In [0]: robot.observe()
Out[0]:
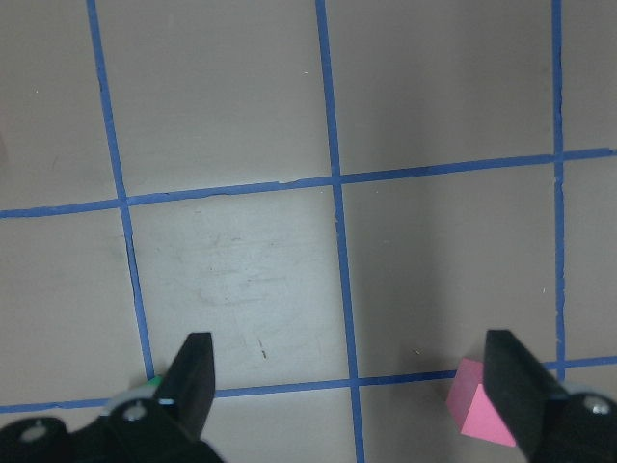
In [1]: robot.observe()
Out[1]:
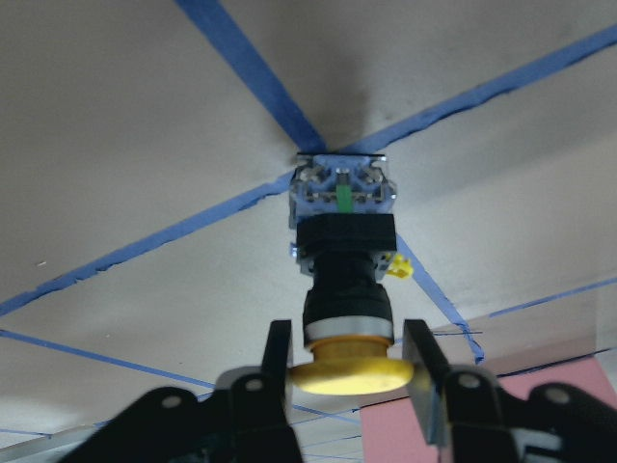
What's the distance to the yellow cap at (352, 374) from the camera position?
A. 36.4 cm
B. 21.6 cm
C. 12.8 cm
C
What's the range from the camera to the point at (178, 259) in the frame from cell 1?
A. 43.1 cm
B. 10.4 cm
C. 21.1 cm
C
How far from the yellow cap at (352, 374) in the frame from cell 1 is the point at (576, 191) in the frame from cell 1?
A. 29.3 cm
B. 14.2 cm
B
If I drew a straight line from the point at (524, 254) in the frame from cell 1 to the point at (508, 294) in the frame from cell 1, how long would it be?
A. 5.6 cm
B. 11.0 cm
A
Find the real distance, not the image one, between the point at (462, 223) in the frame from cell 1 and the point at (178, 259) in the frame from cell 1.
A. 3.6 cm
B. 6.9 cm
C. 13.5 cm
C
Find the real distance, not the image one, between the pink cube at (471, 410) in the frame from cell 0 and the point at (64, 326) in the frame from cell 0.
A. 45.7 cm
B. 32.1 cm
A
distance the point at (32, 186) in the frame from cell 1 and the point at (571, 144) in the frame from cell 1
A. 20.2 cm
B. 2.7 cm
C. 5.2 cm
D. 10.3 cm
A
